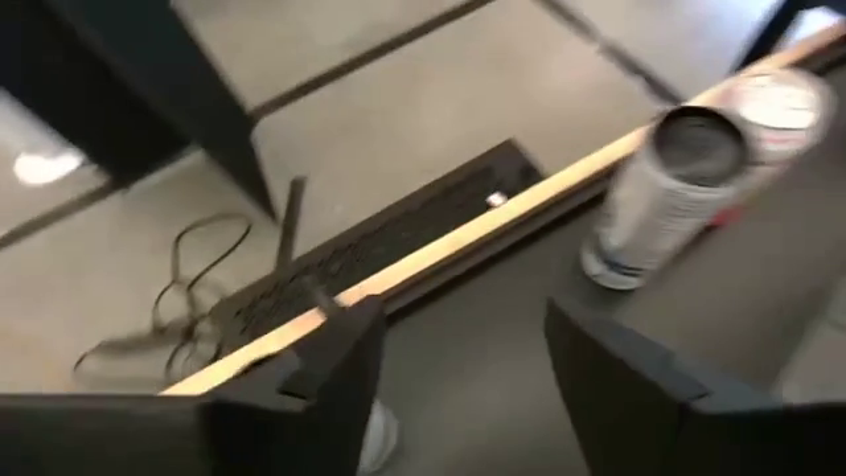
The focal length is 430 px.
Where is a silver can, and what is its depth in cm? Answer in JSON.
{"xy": [674, 185], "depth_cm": 23.3}
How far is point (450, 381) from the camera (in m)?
0.339
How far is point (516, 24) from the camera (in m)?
1.749
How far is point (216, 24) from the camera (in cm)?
201.1
